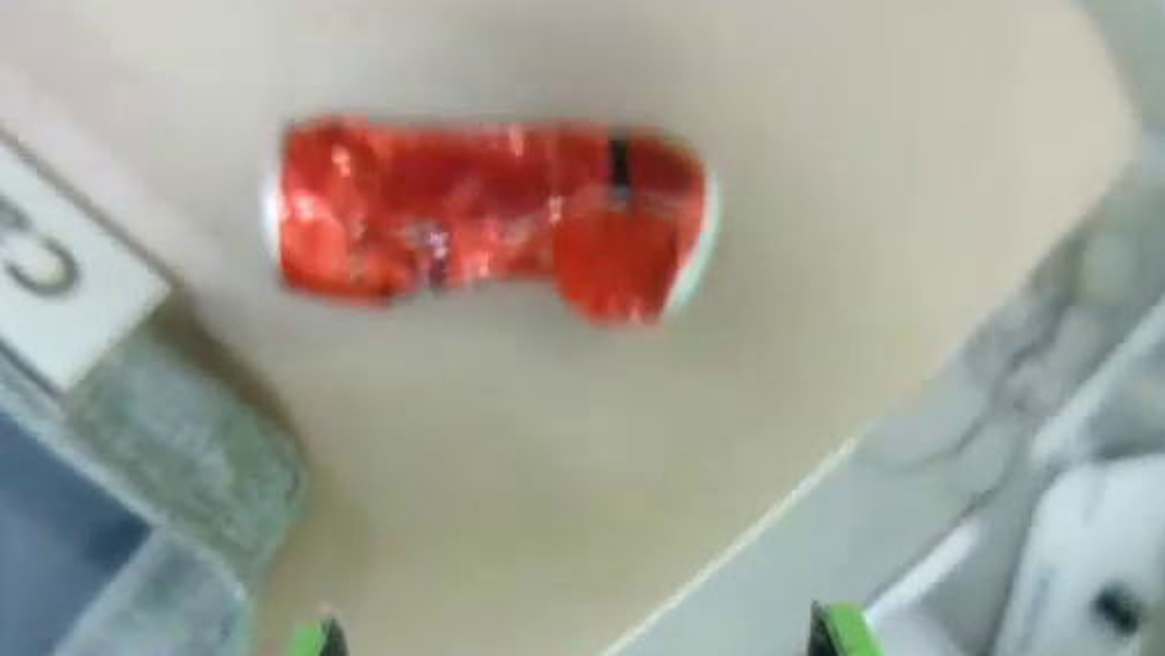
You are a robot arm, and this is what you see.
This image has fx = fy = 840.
To grasp the red can, the gripper must open about 4.6 centimeters.
In the real world, the longest dimension of the red can is about 12.1 centimeters.
A string stretched from the basket at pixel x=162, y=498 to the red can at pixel x=482, y=215 would measure 11.7 centimeters.
